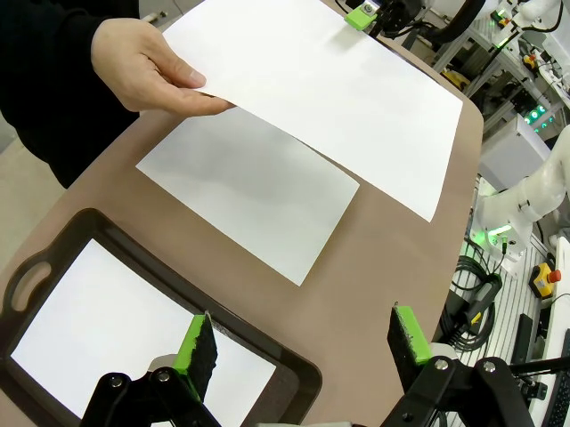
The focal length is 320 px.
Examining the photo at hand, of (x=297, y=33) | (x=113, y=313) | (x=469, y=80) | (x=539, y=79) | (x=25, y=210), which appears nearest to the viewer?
(x=297, y=33)

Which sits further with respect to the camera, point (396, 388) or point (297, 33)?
point (396, 388)

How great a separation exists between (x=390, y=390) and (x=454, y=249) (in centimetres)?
29.2

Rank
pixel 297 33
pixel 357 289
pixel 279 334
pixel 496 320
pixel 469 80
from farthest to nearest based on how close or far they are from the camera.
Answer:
pixel 469 80
pixel 496 320
pixel 357 289
pixel 279 334
pixel 297 33

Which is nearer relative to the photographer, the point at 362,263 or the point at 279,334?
the point at 279,334

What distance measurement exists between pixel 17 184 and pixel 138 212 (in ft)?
4.439

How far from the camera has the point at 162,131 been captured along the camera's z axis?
474 millimetres

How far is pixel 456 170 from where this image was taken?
638 millimetres

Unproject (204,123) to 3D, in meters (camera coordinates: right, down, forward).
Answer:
(-0.130, -0.155, 0.500)

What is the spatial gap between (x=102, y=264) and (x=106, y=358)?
0.122 metres

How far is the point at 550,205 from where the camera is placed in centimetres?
61.8

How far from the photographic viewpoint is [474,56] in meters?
2.082

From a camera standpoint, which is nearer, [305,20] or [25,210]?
[305,20]

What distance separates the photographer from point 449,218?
1.890 feet

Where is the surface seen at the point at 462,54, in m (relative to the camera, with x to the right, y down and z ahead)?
(1.536, -1.406, 2.209)

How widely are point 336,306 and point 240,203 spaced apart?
8.04 inches

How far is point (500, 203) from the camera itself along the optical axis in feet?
2.413

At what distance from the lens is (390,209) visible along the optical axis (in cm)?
53.9

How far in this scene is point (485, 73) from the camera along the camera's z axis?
174.5cm

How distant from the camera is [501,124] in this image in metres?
2.172

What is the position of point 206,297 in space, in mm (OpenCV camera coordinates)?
(-96, 99, 382)

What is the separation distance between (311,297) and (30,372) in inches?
16.13

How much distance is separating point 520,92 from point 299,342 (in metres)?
2.726
